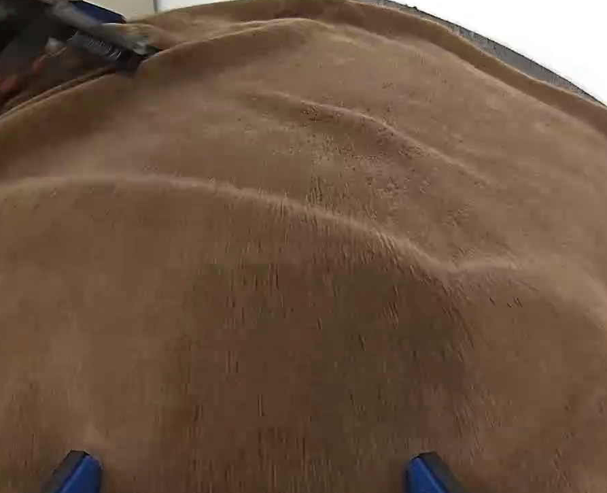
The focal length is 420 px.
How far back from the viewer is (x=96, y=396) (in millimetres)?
102

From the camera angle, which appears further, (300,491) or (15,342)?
(15,342)

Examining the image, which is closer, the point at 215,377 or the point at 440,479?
the point at 440,479

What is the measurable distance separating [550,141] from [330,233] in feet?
0.674

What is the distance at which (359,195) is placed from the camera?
0.170 meters

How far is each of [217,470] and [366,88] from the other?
238 millimetres

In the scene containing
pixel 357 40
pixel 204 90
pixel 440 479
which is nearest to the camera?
pixel 440 479

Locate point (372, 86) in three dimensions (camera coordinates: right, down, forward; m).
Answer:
(0.047, -0.107, 0.260)

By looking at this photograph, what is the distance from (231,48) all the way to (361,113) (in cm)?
11.3

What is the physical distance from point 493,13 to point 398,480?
2.337 ft

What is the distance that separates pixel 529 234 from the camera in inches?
6.61

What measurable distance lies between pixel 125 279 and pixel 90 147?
0.099m

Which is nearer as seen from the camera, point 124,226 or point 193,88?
point 124,226

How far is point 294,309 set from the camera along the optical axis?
12.5 cm

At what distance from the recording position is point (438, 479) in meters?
0.084

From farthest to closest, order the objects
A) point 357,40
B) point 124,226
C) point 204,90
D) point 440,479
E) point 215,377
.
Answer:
point 357,40 → point 204,90 → point 124,226 → point 215,377 → point 440,479

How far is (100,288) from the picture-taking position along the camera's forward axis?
12.8cm

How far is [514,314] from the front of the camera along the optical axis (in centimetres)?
13.1

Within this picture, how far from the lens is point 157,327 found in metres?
0.119

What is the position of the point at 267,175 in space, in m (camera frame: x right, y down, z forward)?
(-0.014, -0.030, 0.175)

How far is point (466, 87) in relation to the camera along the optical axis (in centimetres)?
28.9

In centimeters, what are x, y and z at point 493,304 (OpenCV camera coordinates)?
(6.6, 1.7, 13.3)

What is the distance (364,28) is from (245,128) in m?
0.241
